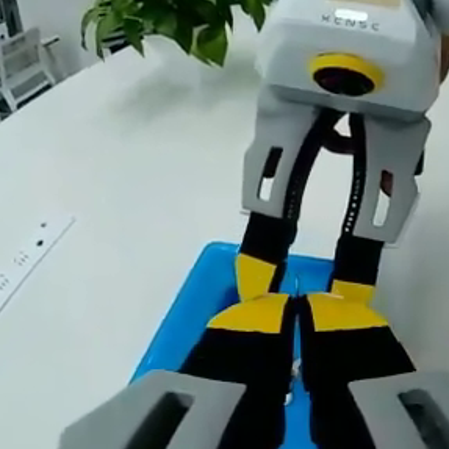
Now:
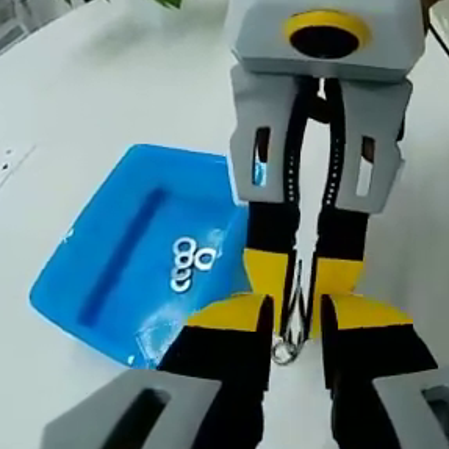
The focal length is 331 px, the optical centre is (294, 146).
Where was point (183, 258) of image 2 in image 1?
hidden
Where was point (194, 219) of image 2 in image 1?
hidden
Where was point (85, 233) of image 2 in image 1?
[161, 344]
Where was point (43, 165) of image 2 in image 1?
[85, 242]
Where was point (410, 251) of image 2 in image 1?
out of view
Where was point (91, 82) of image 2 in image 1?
[131, 145]
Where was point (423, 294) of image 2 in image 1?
out of view
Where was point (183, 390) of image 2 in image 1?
on the gripper
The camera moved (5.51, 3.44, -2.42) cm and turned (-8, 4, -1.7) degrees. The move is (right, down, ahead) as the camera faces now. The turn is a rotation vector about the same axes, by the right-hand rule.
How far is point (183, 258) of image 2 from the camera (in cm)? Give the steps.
Match in image 1: hidden, so can't triangulate
Depth ≈ 23.7 cm
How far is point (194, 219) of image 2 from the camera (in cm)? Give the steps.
Match in image 1: hidden, so can't triangulate
Depth ≈ 26.8 cm
